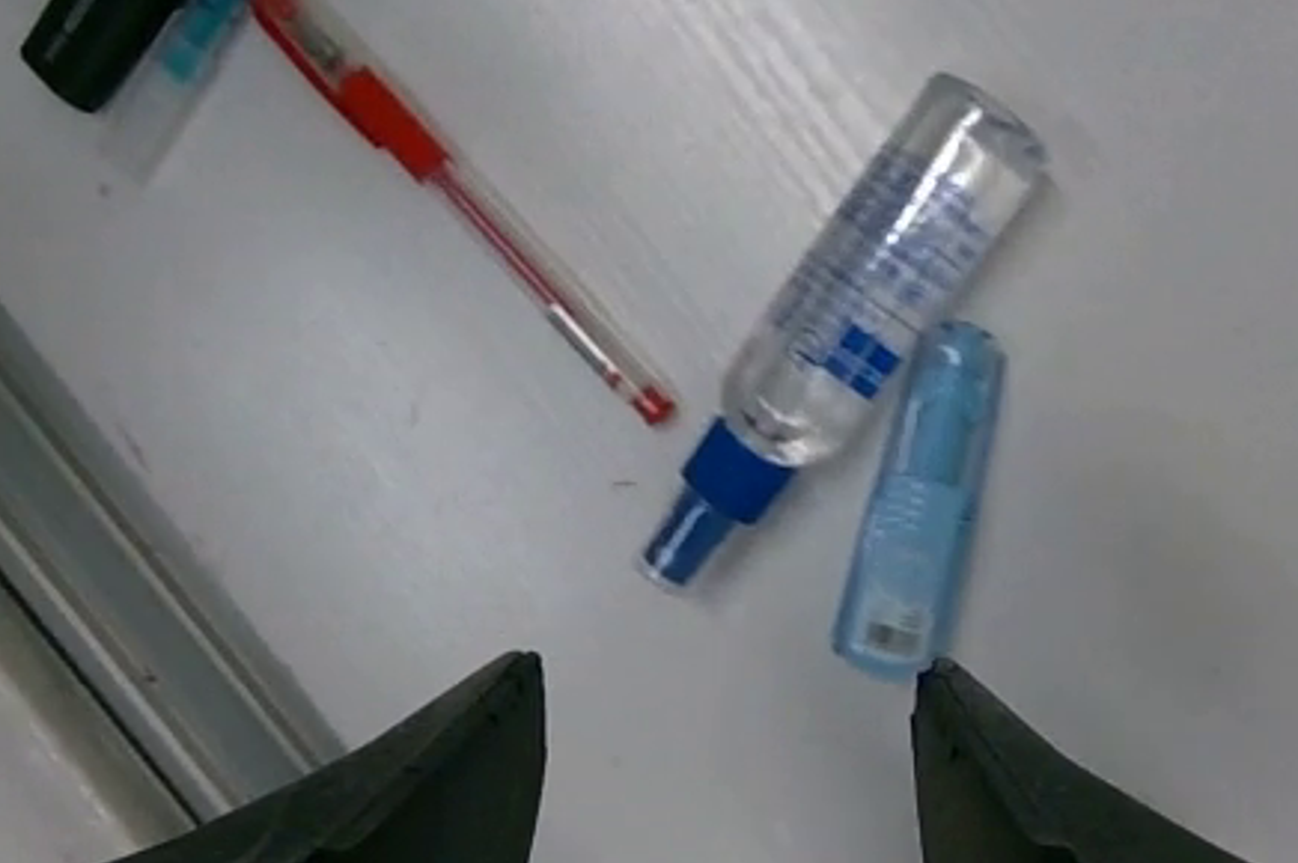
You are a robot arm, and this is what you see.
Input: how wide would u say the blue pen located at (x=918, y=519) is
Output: My estimate is 25mm.
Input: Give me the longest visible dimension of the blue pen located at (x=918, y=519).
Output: I'd put the blue pen located at (x=918, y=519) at 86mm.
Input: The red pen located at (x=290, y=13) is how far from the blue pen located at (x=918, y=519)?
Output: approx 200mm
